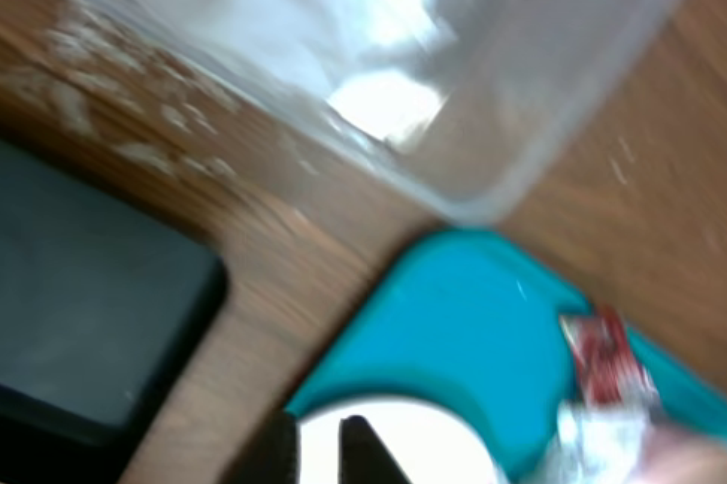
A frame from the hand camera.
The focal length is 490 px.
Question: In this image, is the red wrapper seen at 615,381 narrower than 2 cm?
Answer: No

